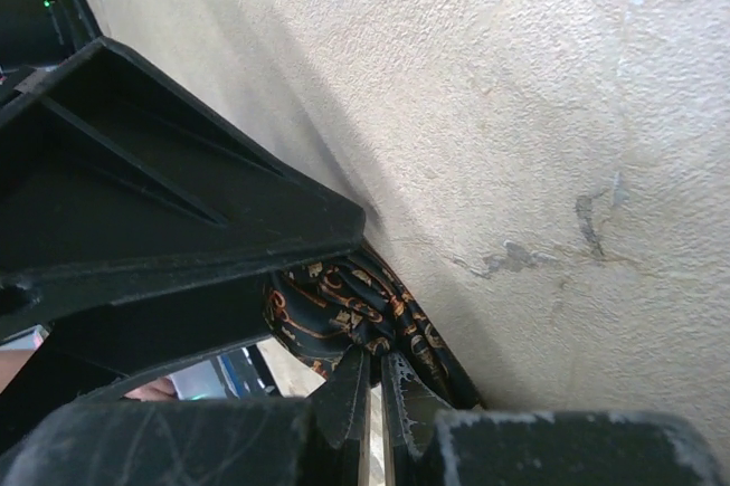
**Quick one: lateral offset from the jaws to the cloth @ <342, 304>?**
Estimate: 10 millimeters left.

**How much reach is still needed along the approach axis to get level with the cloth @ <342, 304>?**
7 millimeters ahead.

